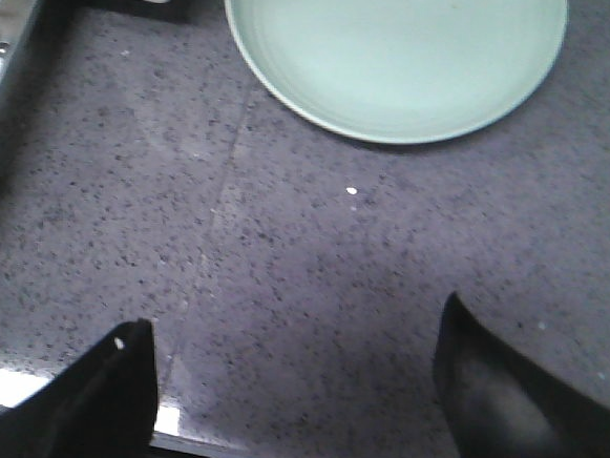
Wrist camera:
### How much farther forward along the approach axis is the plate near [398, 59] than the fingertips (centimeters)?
23.1 cm.

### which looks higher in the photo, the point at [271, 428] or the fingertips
The fingertips.

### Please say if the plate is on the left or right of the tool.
Right.

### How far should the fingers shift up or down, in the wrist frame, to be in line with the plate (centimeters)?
Up: 4.9 cm.

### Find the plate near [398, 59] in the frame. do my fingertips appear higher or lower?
Lower.

